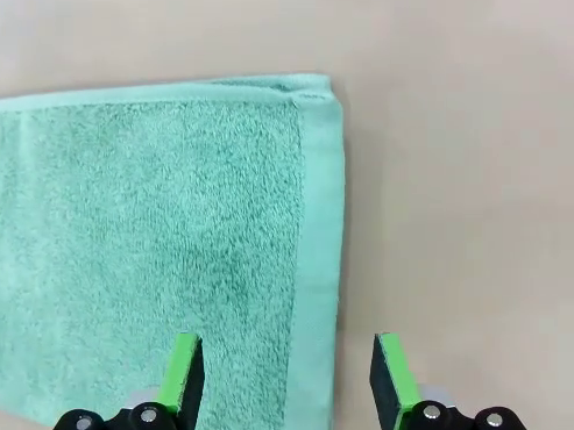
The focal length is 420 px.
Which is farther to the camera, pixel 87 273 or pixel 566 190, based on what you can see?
pixel 87 273

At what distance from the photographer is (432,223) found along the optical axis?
170 mm

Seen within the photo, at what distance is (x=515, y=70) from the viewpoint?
6.39 inches

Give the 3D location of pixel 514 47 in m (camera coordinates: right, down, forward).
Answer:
(0.103, -0.077, 0.162)

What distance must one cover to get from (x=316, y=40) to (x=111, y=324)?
16.1 cm

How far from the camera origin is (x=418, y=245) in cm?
17.1

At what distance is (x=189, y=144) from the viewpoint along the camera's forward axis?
176 mm

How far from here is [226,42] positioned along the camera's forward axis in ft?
0.574

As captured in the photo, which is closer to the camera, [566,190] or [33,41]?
[566,190]

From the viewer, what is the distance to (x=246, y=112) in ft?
0.575

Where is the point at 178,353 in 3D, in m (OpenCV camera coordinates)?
(-0.033, 0.043, 0.122)

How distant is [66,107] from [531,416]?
27.7 centimetres

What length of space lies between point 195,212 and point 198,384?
7.8cm

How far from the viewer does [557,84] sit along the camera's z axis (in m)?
0.160

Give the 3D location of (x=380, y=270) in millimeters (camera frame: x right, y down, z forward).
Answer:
(39, 23, 173)

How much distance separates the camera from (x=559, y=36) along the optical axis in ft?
0.520

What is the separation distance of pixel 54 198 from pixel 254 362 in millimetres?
125

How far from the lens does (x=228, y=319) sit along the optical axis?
0.178 m

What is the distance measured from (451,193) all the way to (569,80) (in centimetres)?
8.4

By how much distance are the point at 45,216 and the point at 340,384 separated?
0.163m
